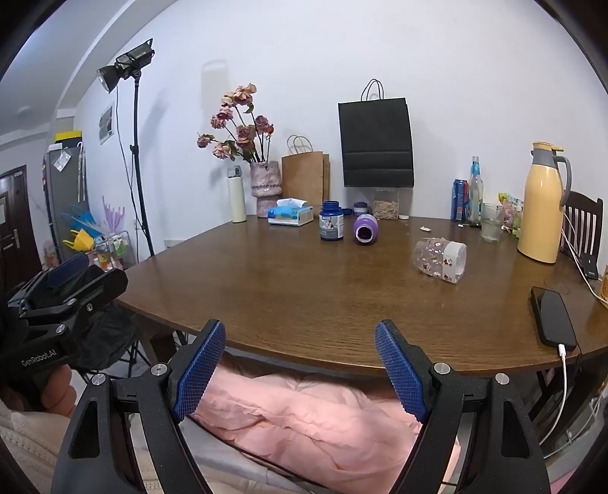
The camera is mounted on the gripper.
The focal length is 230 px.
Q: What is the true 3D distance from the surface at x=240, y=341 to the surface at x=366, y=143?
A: 726 mm
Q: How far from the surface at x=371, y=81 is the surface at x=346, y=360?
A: 960 mm
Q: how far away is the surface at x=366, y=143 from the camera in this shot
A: 707 mm
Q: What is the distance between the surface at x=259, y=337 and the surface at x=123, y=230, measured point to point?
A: 2032 mm
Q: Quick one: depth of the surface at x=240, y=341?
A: 259 mm
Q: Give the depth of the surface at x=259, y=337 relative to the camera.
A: 265 mm
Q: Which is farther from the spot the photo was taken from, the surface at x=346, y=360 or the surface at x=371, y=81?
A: the surface at x=371, y=81
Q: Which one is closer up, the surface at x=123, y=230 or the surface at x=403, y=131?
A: the surface at x=403, y=131
